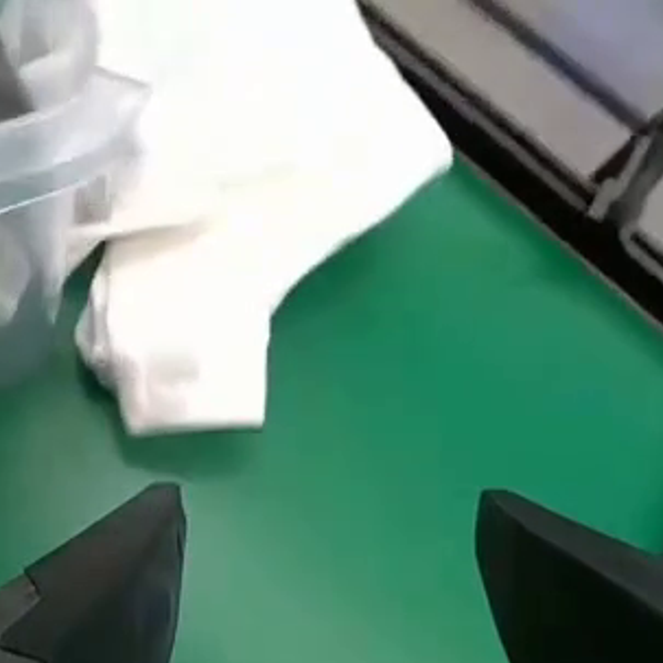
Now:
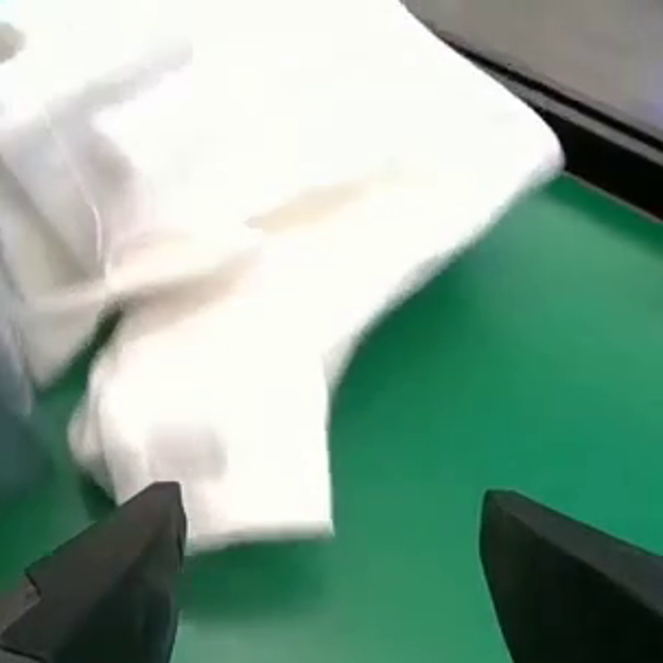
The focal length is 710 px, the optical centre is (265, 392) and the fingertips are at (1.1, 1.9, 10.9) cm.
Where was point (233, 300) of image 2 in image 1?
[196, 244]
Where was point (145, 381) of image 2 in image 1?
[136, 305]
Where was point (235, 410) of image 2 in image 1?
[205, 338]
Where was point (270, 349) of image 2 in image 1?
[232, 288]
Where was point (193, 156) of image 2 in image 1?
[184, 124]
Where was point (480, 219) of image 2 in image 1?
[390, 206]
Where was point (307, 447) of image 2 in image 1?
[253, 366]
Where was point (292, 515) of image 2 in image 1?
[237, 414]
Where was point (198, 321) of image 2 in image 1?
[169, 258]
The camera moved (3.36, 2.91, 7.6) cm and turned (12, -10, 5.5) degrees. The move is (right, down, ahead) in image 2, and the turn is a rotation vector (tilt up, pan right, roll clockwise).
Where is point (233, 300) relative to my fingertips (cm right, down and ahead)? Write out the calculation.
In image 1: (196, 244)
Lens distortion: small
Without the rotation = (196, 244) rotated by (-12, 10, -5.5) degrees = (314, 396)
Parallax in y = 396 - 300 = 96 px
Pixels from centre = 396 - 392 = 4 px
Depth = (focal length * move down - pixels from centre * move ahead) / parallax = (710 * 2.91 - 4 * 7.6) / 96 = (2066.1 - 30.4) / 96 = 2035.7 / 96 = 21.2 cm
Right of the camera = (x - centre x) * depth / focal length = (233 - 265) * 21.2 / 710 = -1.0 cm
Down from the camera = (y - centre y) * depth / focal length = (300 - 392) * 21.2 / 710 = -2.7 cm
Offset = (right, down, depth) - fingertips = (-1.0, -2.7, 21.2) - (1.1, 1.9, 10.9) = (-2.1, -4.6, 10.3) cm
Would closing now pinch that exact spot? no
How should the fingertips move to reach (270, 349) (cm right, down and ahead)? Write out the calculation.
In image 1: (232, 288)
Lens distortion: small
Without the rotation = (232, 288) rotated by (-12, 10, -5.5) degrees = (354, 435)
Parallax in y = 435 - 349 = 86 px
Pixels from centre = 435 - 392 = 43 px
Depth = (focal length * move down - pixels from centre * move ahead) / parallax = (710 * 2.91 - 43 * 7.6) / 86 = (2066.1 - 326.8) / 86 = 1739.3 / 86 = 20.2 cm
Right of the camera = (x - centre x) * depth / focal length = (270 - 265) * 20.2 / 710 = 0.1 cm
Down from the camera = (y - centre y) * depth / focal length = (349 - 392) * 20.2 / 710 = -1.2 cm
Offset = (right, down, depth) - fingertips = (0.1, -1.2, 20.2) - (1.1, 1.9, 10.9) = (-1.0, -3.1, 9.3) cm
Would closing now pinch that exact spot? no
